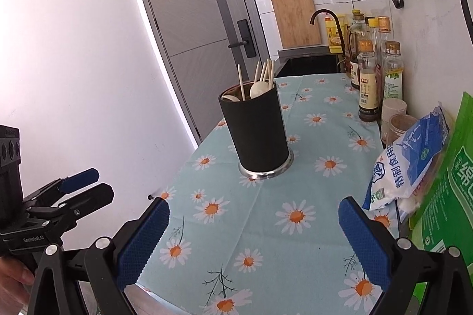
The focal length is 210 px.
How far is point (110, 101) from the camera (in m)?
1.271
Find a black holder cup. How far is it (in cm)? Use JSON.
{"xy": [253, 120], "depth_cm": 35.1}
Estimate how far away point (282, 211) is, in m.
0.333
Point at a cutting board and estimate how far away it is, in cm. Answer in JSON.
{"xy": [293, 8], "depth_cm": 108.1}
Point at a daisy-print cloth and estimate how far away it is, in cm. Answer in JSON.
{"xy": [244, 256], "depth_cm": 27.7}
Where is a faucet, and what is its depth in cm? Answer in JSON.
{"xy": [320, 11], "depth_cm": 90.5}
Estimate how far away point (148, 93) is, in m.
1.583
